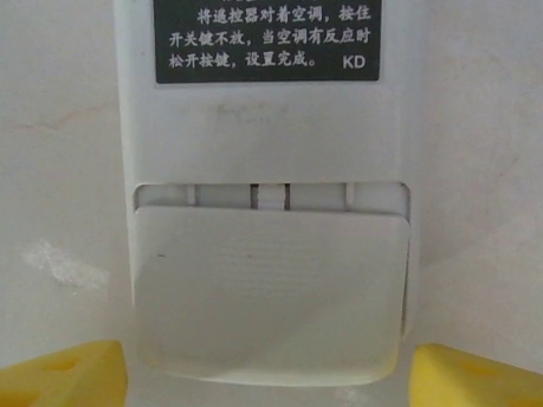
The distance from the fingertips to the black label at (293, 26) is 0.064 m.
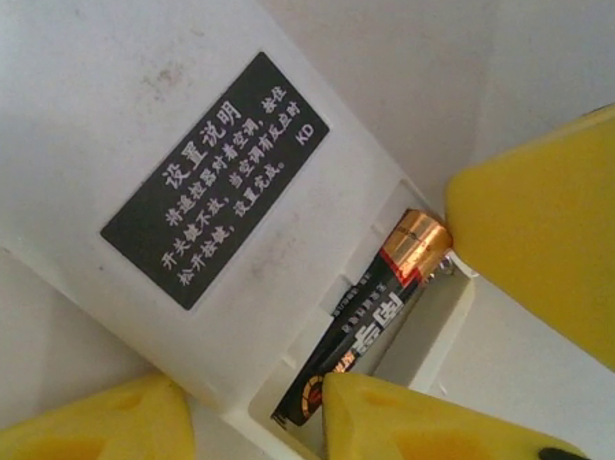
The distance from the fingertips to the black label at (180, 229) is 0.037 m.
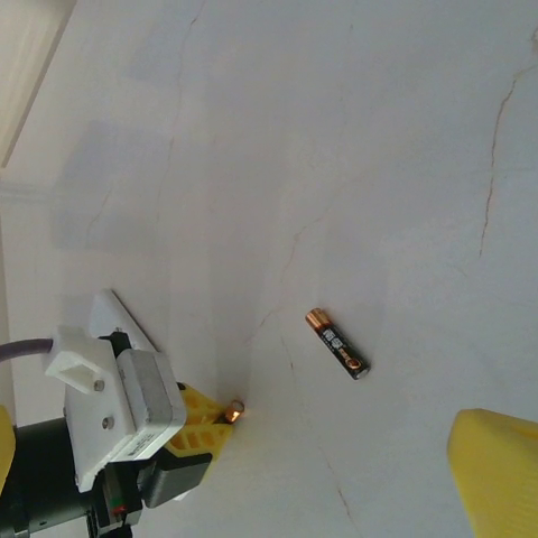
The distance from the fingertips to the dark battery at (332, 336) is 0.147 m.
